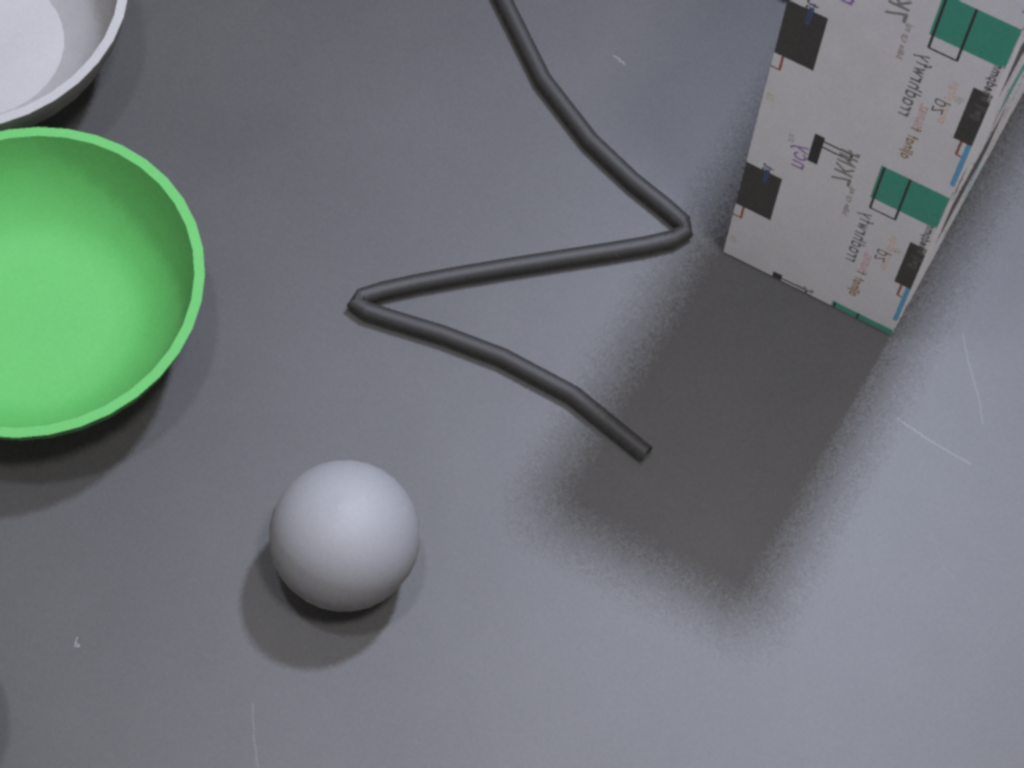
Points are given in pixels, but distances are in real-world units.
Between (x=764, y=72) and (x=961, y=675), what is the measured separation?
0.21 meters

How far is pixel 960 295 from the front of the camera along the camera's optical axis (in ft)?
2.26

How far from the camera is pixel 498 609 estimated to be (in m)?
0.64

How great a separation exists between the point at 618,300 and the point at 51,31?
8.08 inches

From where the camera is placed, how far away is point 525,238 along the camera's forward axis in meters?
0.69

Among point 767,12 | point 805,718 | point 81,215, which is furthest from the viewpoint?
point 767,12

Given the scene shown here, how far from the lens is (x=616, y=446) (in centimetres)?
66.1

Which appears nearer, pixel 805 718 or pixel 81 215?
pixel 805 718

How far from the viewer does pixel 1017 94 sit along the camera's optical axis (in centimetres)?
68.7

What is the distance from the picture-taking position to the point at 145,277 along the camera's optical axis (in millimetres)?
671

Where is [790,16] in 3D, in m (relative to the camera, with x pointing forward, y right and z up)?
(0.574, 0.073, 0.096)

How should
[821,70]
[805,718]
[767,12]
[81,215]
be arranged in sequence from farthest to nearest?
[767,12] > [81,215] > [805,718] > [821,70]

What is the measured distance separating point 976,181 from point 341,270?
0.21 meters

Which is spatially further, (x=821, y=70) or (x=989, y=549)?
(x=989, y=549)

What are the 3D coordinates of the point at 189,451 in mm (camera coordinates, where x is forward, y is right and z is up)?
(656, -96, -20)

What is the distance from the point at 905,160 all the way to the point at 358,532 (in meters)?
0.18

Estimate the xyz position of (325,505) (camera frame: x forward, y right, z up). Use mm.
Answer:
(604, -51, -33)

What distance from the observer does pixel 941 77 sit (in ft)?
1.84

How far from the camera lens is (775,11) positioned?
2.400 feet

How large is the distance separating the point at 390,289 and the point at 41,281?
107 millimetres

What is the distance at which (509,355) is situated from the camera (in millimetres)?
667

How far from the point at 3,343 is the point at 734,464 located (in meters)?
0.22

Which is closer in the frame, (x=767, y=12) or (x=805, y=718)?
(x=805, y=718)
